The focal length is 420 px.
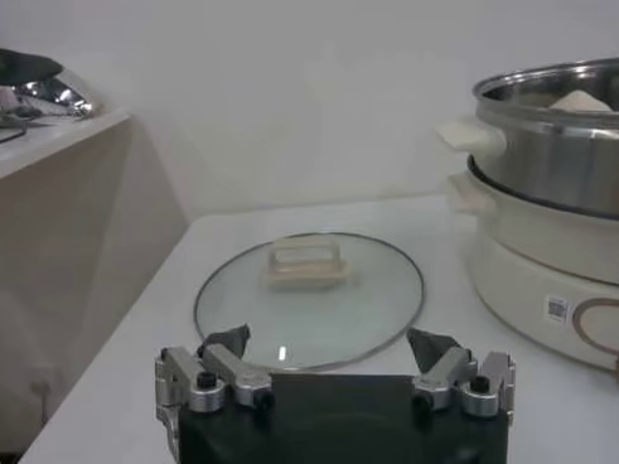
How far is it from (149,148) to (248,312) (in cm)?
39.7

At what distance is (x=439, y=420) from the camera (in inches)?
5.60

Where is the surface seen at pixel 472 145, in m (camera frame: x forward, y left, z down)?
(0.345, -0.136, -0.072)

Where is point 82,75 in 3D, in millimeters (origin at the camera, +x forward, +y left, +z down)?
(671, 367, -253)

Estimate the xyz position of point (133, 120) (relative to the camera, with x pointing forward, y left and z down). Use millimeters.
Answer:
(704, 299, -188)

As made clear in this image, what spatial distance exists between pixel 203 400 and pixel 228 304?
1.187ft

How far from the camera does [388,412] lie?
146mm

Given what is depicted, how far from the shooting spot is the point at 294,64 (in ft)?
2.111

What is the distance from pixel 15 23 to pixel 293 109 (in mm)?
447

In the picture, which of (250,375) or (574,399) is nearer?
(250,375)

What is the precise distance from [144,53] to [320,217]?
0.380m

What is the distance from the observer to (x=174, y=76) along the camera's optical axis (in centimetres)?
66.6

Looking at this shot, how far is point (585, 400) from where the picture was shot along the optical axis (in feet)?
1.069

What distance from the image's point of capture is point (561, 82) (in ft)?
1.486

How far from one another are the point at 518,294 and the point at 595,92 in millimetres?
256

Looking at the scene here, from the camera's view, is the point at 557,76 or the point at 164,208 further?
the point at 164,208

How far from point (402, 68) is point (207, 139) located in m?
0.339

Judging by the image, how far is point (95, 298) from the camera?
0.890 metres

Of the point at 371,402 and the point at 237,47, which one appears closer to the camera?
the point at 371,402

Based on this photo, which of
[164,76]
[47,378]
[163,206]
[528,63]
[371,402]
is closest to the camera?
[371,402]

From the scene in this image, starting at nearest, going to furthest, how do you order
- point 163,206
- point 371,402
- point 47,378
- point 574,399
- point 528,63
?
point 371,402 → point 574,399 → point 528,63 → point 163,206 → point 47,378

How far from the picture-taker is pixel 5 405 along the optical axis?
1081 mm

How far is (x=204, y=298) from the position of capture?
52.2cm
